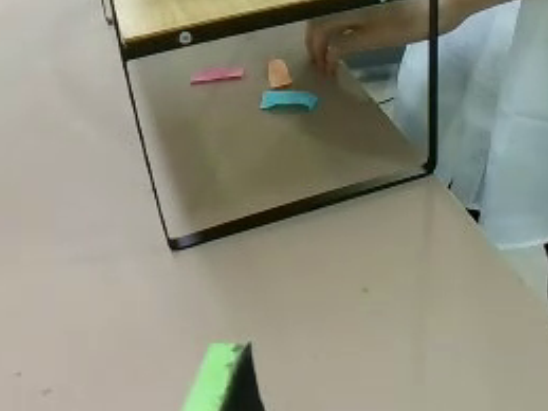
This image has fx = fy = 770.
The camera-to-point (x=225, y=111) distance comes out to 26.5 inches.
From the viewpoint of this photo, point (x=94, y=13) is 34.0 inches away.
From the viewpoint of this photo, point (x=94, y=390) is 17.6 inches away.
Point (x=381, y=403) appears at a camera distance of 16.4 inches.
